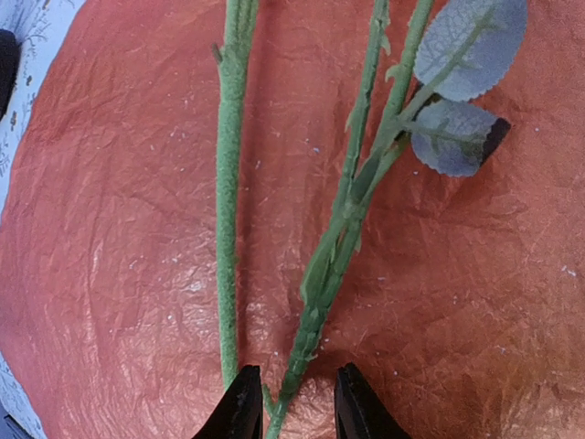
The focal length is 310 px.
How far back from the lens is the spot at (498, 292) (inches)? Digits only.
2.8
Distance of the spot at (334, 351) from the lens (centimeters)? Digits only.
9.2
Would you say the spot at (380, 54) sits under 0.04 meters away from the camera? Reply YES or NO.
NO
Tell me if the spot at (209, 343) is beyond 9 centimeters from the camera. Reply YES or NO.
YES
